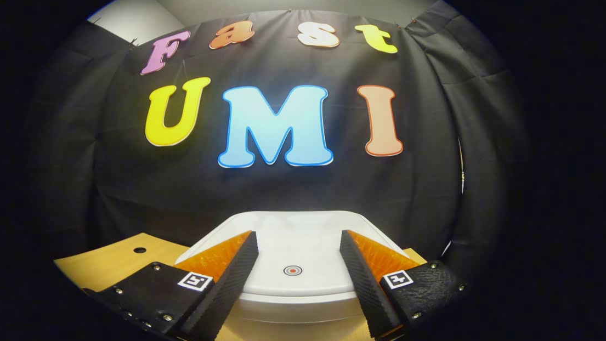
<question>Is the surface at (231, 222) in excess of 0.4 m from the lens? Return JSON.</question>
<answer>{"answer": false}</answer>
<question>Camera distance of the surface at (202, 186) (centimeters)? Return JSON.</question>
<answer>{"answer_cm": 48.6}</answer>
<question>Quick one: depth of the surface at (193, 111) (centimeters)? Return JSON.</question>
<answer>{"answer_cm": 47.4}</answer>
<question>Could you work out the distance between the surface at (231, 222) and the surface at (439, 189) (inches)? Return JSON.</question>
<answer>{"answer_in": 28.2}</answer>
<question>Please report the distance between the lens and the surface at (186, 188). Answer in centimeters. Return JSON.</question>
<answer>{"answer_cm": 47.8}</answer>
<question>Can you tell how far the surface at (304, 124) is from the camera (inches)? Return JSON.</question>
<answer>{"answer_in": 19.8}</answer>
